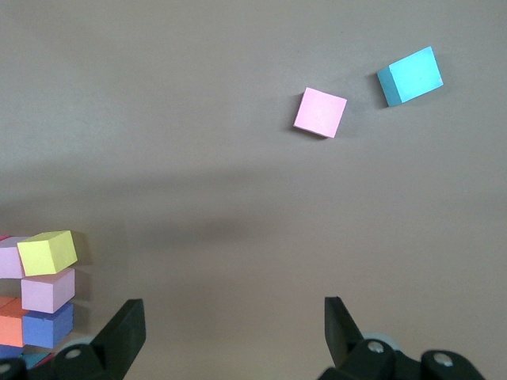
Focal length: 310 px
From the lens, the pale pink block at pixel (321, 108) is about 45.1 cm away.
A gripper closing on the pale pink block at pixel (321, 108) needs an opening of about 6.2 cm.
